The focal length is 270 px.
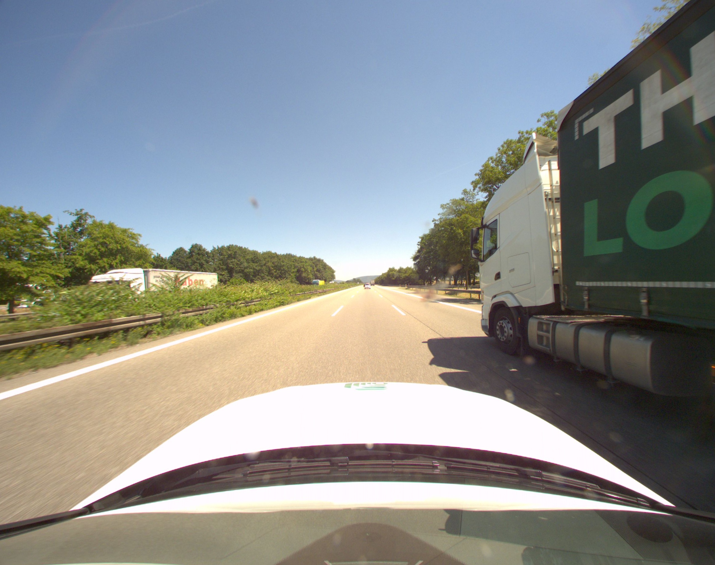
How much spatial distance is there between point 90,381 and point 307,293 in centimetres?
2657

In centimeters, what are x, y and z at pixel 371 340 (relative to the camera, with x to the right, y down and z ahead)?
(24, 157, 710)

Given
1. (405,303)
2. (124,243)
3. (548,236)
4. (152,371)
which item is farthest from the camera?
(124,243)

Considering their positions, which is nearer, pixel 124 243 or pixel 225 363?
pixel 225 363

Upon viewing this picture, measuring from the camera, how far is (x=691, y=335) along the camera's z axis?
265 centimetres

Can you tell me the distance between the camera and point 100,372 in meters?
4.91

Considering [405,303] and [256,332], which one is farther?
[405,303]

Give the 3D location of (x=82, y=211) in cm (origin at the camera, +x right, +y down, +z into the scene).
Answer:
(-3292, -806, 3151)

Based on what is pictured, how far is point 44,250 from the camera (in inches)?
1040

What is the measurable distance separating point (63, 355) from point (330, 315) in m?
8.95

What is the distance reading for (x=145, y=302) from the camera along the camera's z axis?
8.19 metres

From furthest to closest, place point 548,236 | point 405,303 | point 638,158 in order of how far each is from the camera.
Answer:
point 405,303 → point 548,236 → point 638,158

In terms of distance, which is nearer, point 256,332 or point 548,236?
point 548,236

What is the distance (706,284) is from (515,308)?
294 centimetres

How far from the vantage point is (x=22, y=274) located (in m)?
23.2

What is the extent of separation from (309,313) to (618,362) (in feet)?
41.3

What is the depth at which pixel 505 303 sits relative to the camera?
564 cm

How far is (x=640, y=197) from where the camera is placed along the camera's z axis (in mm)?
2758

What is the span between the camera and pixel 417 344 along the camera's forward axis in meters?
6.60

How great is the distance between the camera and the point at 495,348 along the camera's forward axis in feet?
19.8

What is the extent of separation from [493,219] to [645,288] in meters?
3.17

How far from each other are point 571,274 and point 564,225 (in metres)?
0.71

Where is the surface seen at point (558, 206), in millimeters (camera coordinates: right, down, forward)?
(2911, -1088, 3978)
